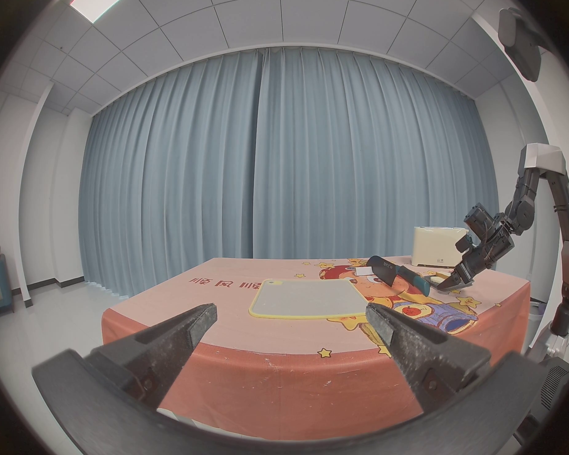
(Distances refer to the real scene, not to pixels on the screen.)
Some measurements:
[INFO] line length the spot at (x=266, y=310) to the spot at (x=205, y=129): 1.55 m
[INFO] depth at the spot at (x=266, y=310): 0.31 m
[INFO] closer one (the spot at (x=185, y=329), the spot at (x=375, y=197)): the spot at (x=185, y=329)
[INFO] point-to-point distance the spot at (x=375, y=197)–the spot at (x=164, y=114): 2.25 m
